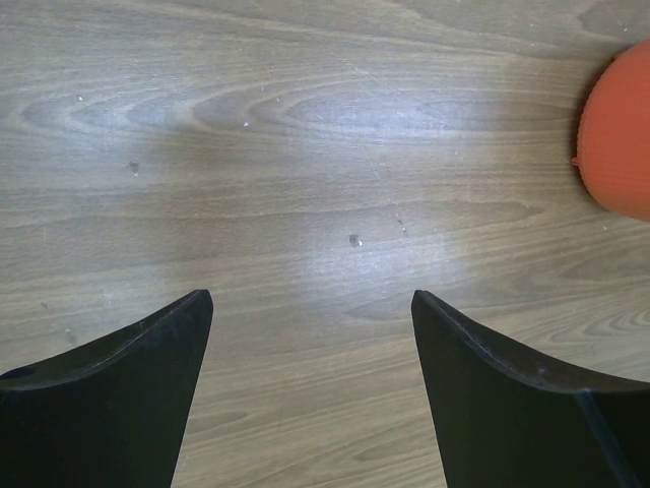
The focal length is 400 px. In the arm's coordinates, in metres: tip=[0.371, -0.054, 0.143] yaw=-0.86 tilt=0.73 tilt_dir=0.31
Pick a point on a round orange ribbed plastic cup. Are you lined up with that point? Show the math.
Round orange ribbed plastic cup: at (612, 160)
Going straight down, the gripper lands at: (254, 239)
Gap right in the image ≈ 0.258 m
Gap up in the image ≈ 0.053 m
Image right, in the arm's axes = (cos(yaw), sin(yaw)) = (cos(-0.86), sin(-0.86)) = (0.652, -0.758)
Image up, in the arm's axes = (-sin(yaw), cos(yaw)) = (0.758, 0.652)
Move = gap right · image right + gap up · image up = 0.258 · (0.652, -0.758) + 0.053 · (0.758, 0.652) = (0.208, -0.161) m
Target = tip + move = (0.371, -0.054) + (0.208, -0.161) = (0.579, -0.215) m
Distance to move = √(0.208² + (-0.161)²) = 0.263 m
Lined up (within 0.02 m)? 0.263 ≥ 0.02, so no
